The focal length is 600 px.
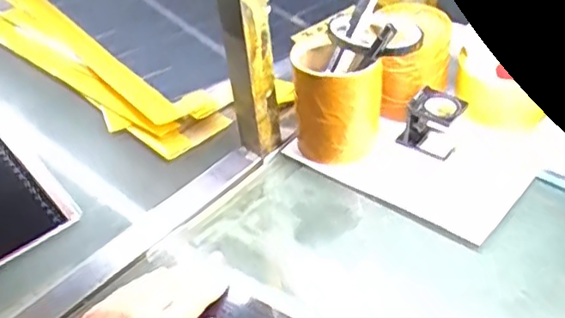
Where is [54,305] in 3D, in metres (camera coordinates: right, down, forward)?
(-0.180, 0.115, 0.472)

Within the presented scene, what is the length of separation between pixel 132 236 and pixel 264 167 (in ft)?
0.464

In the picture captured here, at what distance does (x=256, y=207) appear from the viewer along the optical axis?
54.9 centimetres

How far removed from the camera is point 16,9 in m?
0.836

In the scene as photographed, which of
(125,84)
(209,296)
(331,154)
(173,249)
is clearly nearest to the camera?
(209,296)

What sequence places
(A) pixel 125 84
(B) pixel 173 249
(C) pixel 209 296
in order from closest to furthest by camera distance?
(C) pixel 209 296, (B) pixel 173 249, (A) pixel 125 84

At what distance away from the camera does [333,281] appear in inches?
19.19

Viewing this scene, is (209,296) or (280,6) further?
(280,6)

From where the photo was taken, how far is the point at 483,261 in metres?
0.469

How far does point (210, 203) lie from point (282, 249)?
0.083 m

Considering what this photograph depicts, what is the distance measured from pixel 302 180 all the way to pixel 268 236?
7.0 centimetres

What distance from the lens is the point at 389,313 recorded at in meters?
0.457

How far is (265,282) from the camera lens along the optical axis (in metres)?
0.483

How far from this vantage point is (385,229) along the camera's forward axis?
0.511 m

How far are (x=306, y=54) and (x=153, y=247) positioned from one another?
222 mm

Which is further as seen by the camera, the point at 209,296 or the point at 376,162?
the point at 376,162

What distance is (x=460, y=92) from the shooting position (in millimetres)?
607

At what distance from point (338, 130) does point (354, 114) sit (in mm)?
20

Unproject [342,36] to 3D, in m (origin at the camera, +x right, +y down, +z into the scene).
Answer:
(0.055, -0.112, 0.549)

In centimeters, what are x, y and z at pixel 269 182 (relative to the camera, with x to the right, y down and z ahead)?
(-1.3, 2.2, 56.6)

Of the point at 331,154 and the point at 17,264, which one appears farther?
the point at 331,154

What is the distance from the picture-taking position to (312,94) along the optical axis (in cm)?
53.0

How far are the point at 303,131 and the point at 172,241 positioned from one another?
16.1 centimetres
